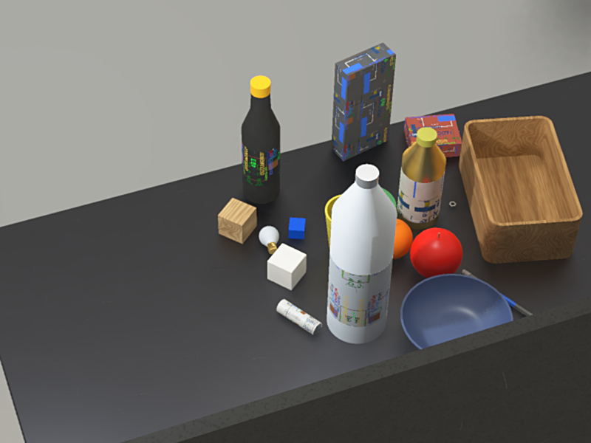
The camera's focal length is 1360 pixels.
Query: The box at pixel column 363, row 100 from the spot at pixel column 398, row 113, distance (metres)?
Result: 1.06 meters
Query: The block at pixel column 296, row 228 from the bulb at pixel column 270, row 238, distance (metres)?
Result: 0.05 meters
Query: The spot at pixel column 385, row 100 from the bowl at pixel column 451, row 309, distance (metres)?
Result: 0.38 meters
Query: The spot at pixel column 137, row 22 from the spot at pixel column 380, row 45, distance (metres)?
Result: 1.40 meters
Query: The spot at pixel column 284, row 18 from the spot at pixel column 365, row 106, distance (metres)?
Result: 1.31 meters
